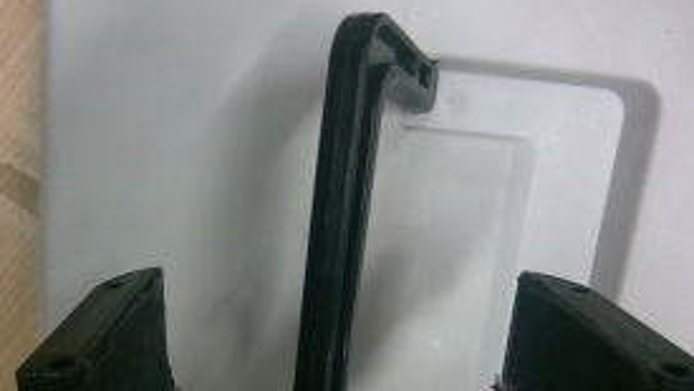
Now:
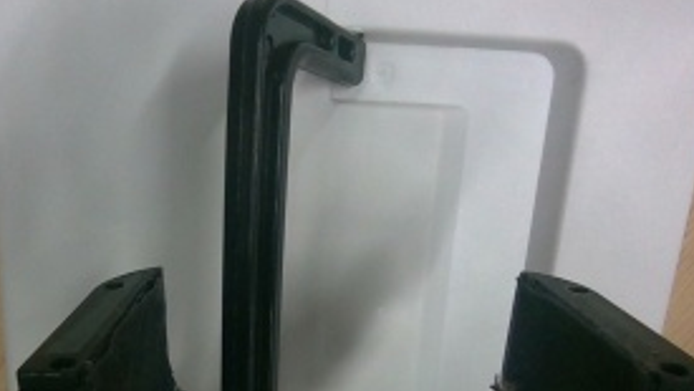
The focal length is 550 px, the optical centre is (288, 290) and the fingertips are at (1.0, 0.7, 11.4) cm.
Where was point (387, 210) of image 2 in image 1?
[449, 239]
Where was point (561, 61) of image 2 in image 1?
[633, 99]
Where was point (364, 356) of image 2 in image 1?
[415, 389]
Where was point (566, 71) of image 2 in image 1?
[638, 109]
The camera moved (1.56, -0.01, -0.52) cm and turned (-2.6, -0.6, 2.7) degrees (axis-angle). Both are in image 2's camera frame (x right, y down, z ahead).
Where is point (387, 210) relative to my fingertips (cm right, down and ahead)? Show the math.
Match in image 1: (449, 239)
Lens distortion: small
With the camera's turn undone = (449, 239) rotated by (2.6, 0.6, -2.7) degrees = (453, 206)
Shift in x = 453 − 387 = 66 px
Pixels from centre = 453 − 288 = 165 px
Depth = (focal length × move right − pixels from centre × move ahead) / shift = (550 × 1.56 − 165 × (-0.52)) / 66 = (858 − (-85.8)) / 66 = 943.8 / 66 = 14.3 cm
Right of the camera = (x − centre x) × depth / focal length = (387 − 288) × 14.3 / 550 = 2.6 cm
Down from the camera = (y − centre y) × depth / focal length = (210 − 290) × 14.3 / 550 = -2.1 cm
Offset = (right, down, depth) − fingertips = (2.6, -2.1, 14.3) − (1.0, 0.7, 11.4) = (1.6, -2.8, 2.9) cm
Would the fingertips close on that exact spot? no
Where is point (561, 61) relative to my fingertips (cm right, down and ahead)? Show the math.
Match in image 1: (633, 99)
Lens distortion: small
With the camera's turn undone = (633, 99) rotated by (2.6, 0.6, -2.7) degrees = (637, 52)
Shift in x = 637 − 561 = 76 px
Pixels from centre = 637 − 288 = 349 px
Depth = (focal length × move right − pixels from centre × move ahead) / shift = (550 × 1.56 − 349 × (-0.52)) / 76 = (858 − (-181.48)) / 76 = 1039.48 / 76 = 13.7 cm
Right of the camera = (x − centre x) × depth / focal length = (561 − 288) × 13.7 / 550 = 6.8 cm
Down from the camera = (y − centre y) × depth / focal length = (61 − 290) × 13.7 / 550 = -5.7 cm
Offset = (right, down, depth) − fingertips = (6.8, -5.7, 13.7) − (1.0, 0.7, 11.4) = (5.8, -6.4, 2.3) cm
Would the fingertips close on that exact spot? no
